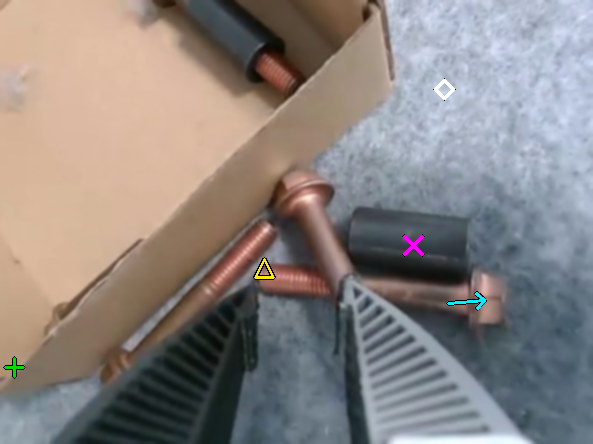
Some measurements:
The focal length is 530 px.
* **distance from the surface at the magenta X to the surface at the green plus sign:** 12 cm.
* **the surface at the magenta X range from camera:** 15 cm.
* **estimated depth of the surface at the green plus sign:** 15 cm.
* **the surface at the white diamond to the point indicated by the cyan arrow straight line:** 7 cm.
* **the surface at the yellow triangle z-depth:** 17 cm.
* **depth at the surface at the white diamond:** 17 cm.
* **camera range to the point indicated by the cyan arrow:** 15 cm.
